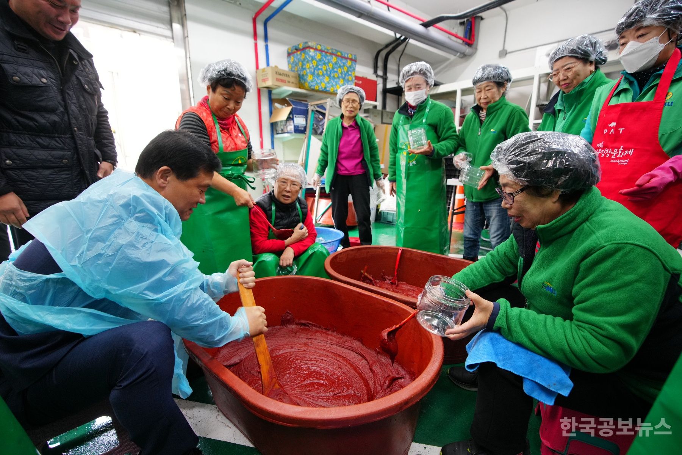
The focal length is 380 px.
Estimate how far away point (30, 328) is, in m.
0.897
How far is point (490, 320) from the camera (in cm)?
96.2
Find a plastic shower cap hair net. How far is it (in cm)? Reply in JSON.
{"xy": [548, 161], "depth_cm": 90.9}
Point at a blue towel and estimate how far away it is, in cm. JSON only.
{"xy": [521, 366], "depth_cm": 89.0}
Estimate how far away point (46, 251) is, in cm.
89.2
